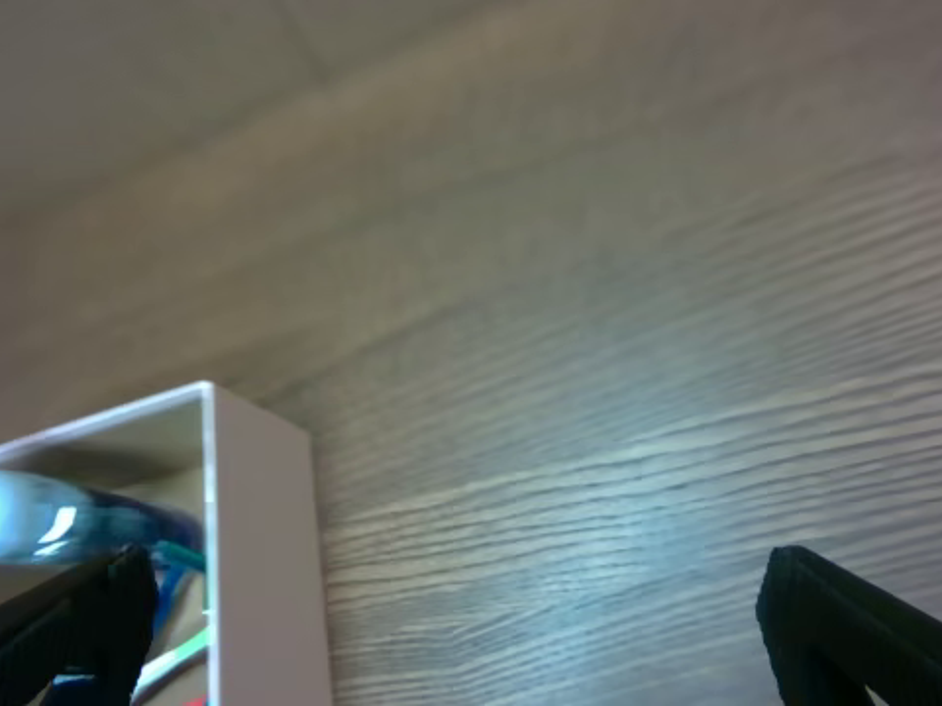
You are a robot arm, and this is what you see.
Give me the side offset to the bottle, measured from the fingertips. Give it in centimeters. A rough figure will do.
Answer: Left by 22 cm
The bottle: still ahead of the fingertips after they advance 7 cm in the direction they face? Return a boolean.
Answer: True
